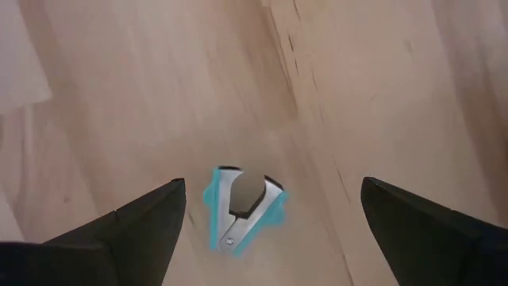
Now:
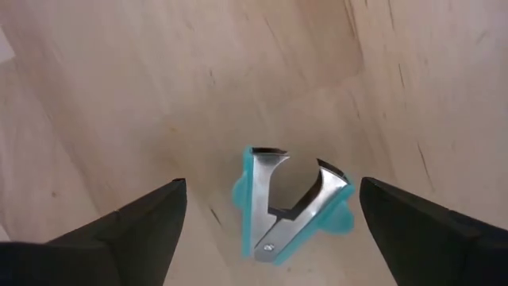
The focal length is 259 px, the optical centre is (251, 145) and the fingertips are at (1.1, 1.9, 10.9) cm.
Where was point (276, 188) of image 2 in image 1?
[235, 195]
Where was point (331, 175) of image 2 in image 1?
[272, 186]
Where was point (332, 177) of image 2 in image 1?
[273, 187]
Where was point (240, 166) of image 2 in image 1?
[210, 178]
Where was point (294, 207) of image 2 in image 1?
[248, 210]
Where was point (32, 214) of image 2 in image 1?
[45, 215]
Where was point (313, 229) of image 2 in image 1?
[261, 227]
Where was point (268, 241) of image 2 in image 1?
[229, 236]
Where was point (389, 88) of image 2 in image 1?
[315, 129]
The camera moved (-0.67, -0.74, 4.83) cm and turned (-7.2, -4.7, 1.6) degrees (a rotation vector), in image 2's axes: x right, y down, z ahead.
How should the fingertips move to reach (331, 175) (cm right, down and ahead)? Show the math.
Same point in image 1: (272, 186)
Lens distortion: small
With the camera's turn undone = (272, 186) rotated by (7.2, 4.7, -1.6) degrees = (294, 152)
Shift in x = 294 - 331 = -37 px
Pixels from centre = 294 - 251 = 43 px
Depth = (focal length × move right - pixels from centre × move ahead) / shift = (259 × (-0.67) - 43 × 4.83) / (-37) = (-173.53 - 207.69) / (-37) = -381.22 / (-37) = 10.3 cm
Right of the camera = (x - centre x) × depth / focal length = (331 - 251) × 10.3 / 259 = 3.2 cm
Down from the camera = (y - centre y) × depth / focal length = (175 - 145) × 10.3 / 259 = 1.2 cm
Offset = (right, down, depth) - fingertips = (3.2, 1.2, 10.3) - (1.1, 1.9, 10.9) = (2.1, -0.7, -0.6) cm
Would the fingertips close on that exact spot? maybe
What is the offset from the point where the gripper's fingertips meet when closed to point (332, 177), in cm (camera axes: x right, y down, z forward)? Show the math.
Same point in image 1: (273, 187)
Lens distortion: small
With the camera's turn undone = (273, 187) rotated by (7.2, 4.7, -1.6) degrees = (295, 153)
Shift in x = 295 - 332 = -37 px
Pixels from centre = 295 - 251 = 44 px
Depth = (focal length × move right - pixels from centre × move ahead) / shift = (259 × (-0.67) - 44 × 4.83) / (-37) = (-173.53 - 212.52) / (-37) = -386.05 / (-37) = 10.4 cm
Right of the camera = (x - centre x) × depth / focal length = (332 - 251) × 10.4 / 259 = 3.3 cm
Down from the camera = (y - centre y) × depth / focal length = (177 - 145) × 10.4 / 259 = 1.3 cm
Offset = (right, down, depth) - fingertips = (3.3, 1.3, 10.4) - (1.1, 1.9, 10.9) = (2.2, -0.6, -0.5) cm
Would the fingertips close on that exact spot? maybe
